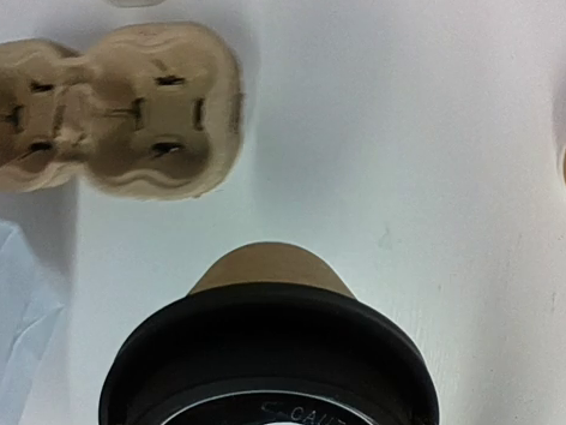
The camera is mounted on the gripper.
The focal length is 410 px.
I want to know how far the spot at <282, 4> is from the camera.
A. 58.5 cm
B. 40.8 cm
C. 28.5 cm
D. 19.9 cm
C
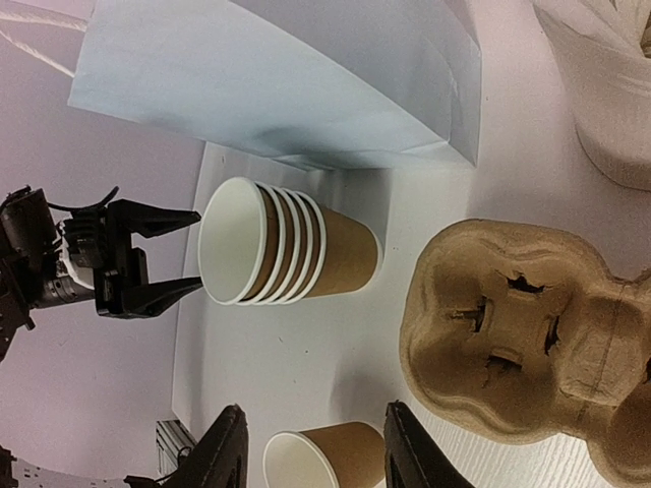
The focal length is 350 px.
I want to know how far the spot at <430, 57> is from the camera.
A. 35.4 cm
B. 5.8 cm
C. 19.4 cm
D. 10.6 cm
C
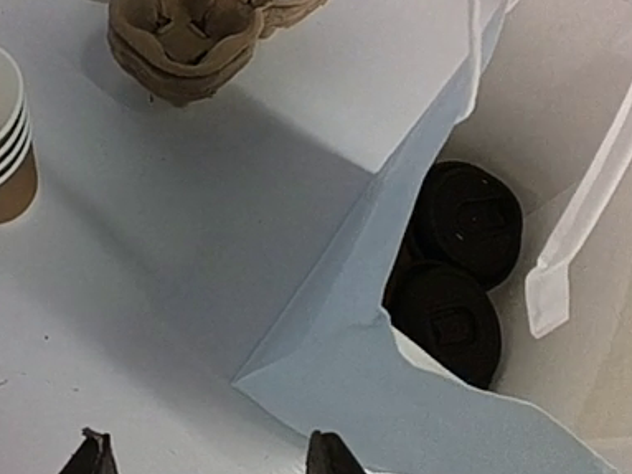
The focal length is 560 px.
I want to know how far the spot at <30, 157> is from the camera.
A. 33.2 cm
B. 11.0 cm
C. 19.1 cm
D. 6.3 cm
A
